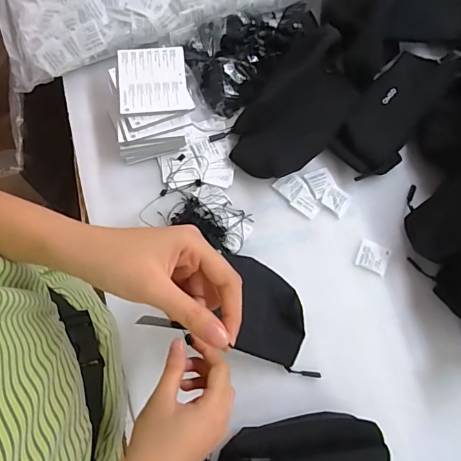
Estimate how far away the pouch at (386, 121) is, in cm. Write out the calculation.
Edges: (442, 60), (364, 177)
True span ≈ 20.3 cm
Span in pixels = sqrt((442 - 364)^2 + (177 - 60)^2) = 141 px
Focal length ≈ 420 px
Depth = focal length * true span / span in pixels = 420 * 20.3 / 141 = 60.5 cm
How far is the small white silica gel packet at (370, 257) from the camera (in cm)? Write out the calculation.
Edges: (357, 251), (387, 264)
True span ≈ 4.5 cm
Span in pixels = sqrt((387 - 357)^2 + (264 - 251)^2) = 33 px
Depth = focal length * true span / span in pixels = 420 * 4.5 / 33 = 57.3 cm
